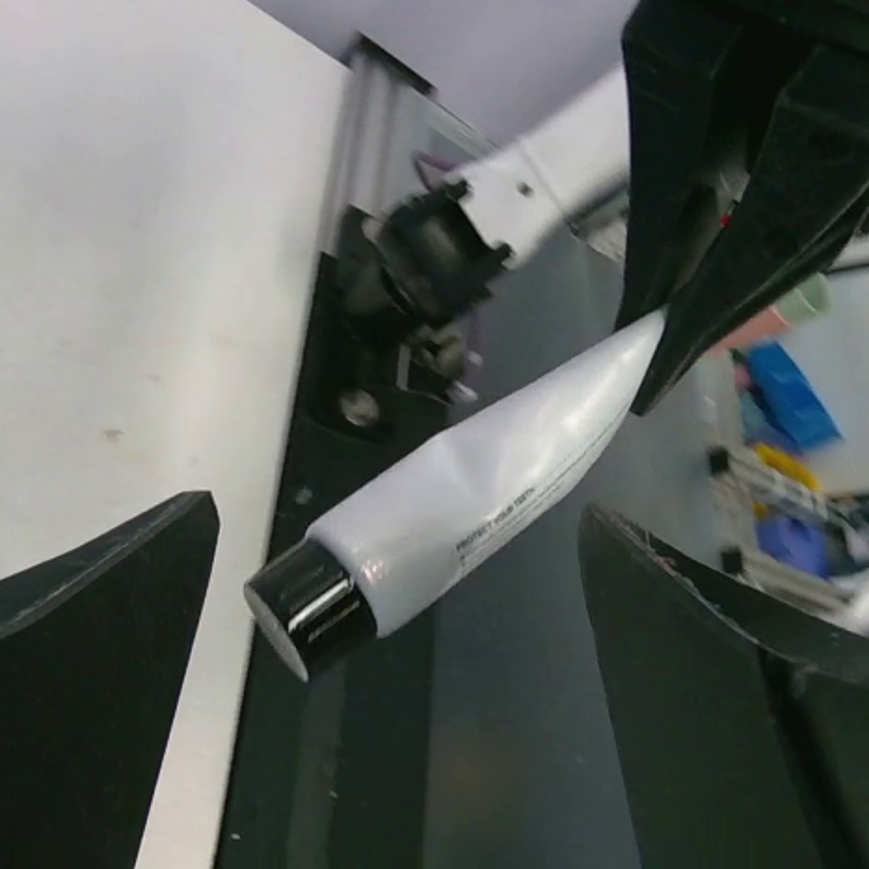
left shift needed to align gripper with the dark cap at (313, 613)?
Yes.
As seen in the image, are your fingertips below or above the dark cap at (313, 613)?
Above.
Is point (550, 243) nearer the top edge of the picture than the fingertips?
Yes.
